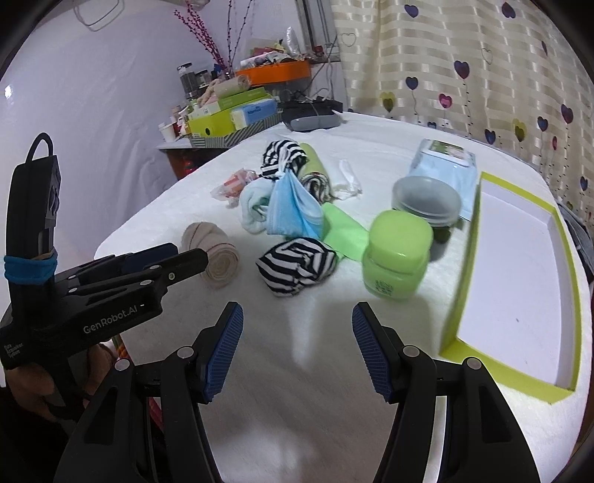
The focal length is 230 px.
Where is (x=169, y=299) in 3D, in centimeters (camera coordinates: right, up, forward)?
(-13.6, -5.4, 21.7)

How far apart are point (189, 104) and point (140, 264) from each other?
38.30 inches

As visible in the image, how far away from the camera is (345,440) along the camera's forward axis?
10.7 centimetres

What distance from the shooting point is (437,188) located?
183mm

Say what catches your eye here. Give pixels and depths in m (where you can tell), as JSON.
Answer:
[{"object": "wipes packet", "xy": [441, 163], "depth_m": 0.207}, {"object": "green-rimmed white tray", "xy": [467, 269]}, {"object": "cream sock", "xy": [215, 256], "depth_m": 0.197}, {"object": "striped sock ball", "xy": [297, 268], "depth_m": 0.176}, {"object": "green jar", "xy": [397, 256], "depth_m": 0.142}, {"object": "grey lid", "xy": [426, 200], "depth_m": 0.175}]

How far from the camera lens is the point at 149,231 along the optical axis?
32.3 centimetres

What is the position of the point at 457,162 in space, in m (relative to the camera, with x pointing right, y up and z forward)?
(0.185, 0.098, 0.198)

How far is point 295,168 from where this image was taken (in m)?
0.26

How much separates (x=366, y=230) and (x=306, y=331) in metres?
0.12

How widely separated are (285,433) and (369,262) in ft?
0.45

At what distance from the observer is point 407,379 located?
0.06m

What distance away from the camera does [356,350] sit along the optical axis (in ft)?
0.51

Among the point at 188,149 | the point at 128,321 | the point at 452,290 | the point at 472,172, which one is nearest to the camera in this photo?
the point at 128,321

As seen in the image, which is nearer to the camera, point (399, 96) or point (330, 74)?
point (399, 96)

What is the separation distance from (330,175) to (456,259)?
189 mm

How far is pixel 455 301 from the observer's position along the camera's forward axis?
162 mm

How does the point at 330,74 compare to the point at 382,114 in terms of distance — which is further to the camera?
the point at 330,74

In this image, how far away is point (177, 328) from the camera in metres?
0.19
